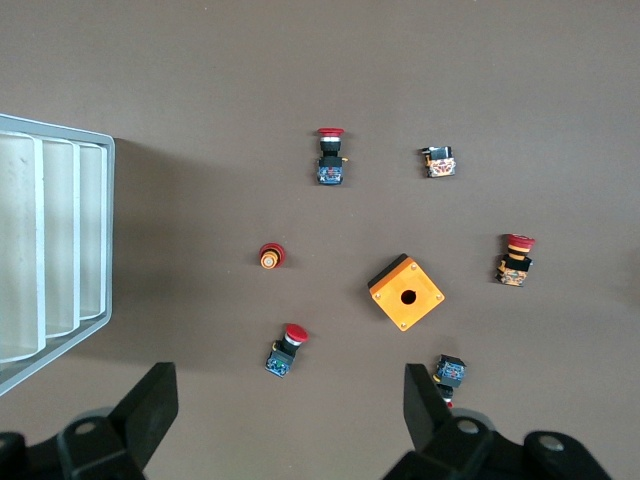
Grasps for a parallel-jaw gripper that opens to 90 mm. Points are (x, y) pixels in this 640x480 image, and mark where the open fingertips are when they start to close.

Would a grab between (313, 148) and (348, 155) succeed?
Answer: Yes

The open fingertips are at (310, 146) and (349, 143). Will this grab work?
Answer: Yes

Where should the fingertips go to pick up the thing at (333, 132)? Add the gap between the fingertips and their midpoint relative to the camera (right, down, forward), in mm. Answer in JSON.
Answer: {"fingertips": [[311, 156], [349, 156]], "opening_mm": 55, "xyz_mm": [11, -128, 564]}

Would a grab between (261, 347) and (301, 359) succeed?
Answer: Yes

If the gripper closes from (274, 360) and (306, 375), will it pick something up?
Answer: No

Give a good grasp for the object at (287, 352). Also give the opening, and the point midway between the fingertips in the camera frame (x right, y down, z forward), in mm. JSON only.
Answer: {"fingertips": [[269, 337], [301, 355]], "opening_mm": 58, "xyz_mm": [-59, 162, 616]}

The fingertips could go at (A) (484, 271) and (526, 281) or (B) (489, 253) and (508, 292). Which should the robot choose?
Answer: A

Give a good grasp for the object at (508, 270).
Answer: [[489, 247], [537, 262]]

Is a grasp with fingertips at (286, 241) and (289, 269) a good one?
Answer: No

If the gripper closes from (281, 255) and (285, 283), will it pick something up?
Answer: No

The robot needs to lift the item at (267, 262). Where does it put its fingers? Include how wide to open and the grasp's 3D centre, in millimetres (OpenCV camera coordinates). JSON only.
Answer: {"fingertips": [[270, 241], [272, 271]], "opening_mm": 46, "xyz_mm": [-77, 18, 583]}

